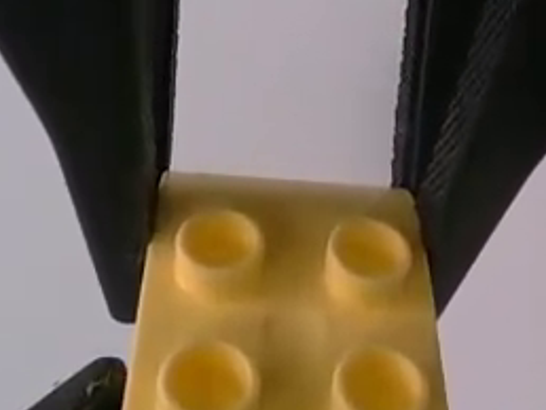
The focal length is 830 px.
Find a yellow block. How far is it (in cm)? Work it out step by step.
Pixel: (290, 328)
Opposite edges: (130, 367), (441, 367)
Apparent size = 441 - 130 = 311 px
True size ≈ 3.0 cm
Depth = focal length * true size / apparent size = 830 * 3.0 / 311 = 8.0 cm
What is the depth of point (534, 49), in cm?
7.3
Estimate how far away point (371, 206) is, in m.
0.10
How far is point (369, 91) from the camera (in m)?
0.46
